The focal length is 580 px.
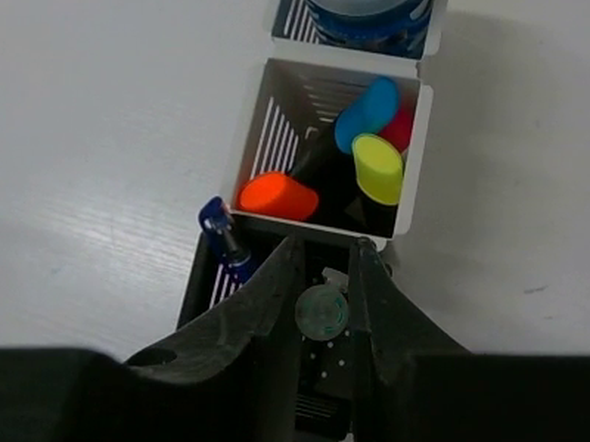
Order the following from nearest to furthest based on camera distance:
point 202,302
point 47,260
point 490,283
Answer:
point 202,302 → point 490,283 → point 47,260

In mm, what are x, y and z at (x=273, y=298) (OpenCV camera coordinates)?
(-3, 13, 102)

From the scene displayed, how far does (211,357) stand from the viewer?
77 millimetres

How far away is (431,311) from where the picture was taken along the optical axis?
1.105ft

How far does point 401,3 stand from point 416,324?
0.191m

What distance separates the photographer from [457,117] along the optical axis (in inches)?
13.92

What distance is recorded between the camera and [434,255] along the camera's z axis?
0.342 m

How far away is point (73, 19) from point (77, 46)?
0.022m

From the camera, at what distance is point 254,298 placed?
103 mm

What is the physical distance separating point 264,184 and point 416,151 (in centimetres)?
6.9

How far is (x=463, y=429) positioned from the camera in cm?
3.1

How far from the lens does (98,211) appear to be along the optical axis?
39.2cm

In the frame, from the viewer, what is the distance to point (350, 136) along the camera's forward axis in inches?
10.48

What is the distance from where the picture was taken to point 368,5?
23.8cm

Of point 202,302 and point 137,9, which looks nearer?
point 202,302

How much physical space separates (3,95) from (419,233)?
30.8cm

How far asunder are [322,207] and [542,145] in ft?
0.489

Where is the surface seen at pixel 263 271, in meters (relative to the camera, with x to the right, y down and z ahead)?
(-0.006, 0.010, 0.117)

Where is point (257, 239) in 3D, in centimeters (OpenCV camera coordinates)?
(-1.6, 0.8, 26.3)

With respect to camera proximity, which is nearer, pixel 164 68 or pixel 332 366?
pixel 332 366

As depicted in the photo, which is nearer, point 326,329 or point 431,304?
point 326,329

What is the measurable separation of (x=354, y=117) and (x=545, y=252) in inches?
5.94

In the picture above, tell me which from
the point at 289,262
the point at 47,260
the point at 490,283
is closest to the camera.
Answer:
the point at 289,262
